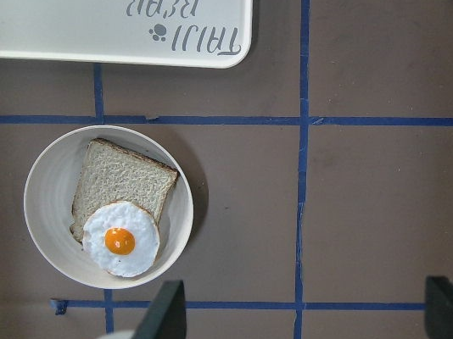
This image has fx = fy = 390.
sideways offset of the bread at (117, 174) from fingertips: Left: 196 millimeters
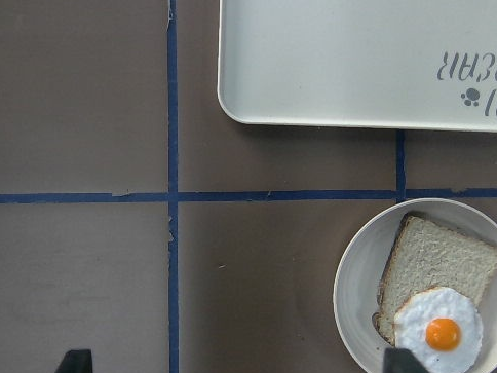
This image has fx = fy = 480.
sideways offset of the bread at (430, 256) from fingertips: Right: 225 millimeters
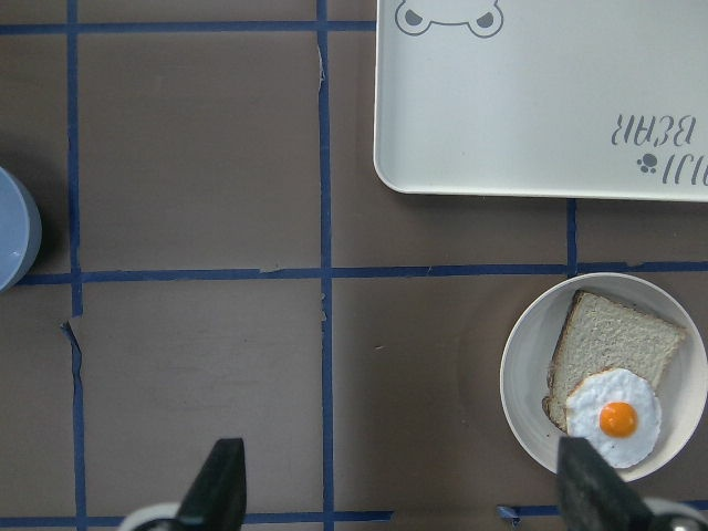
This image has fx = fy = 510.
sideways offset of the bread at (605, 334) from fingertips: Right: 221 millimeters
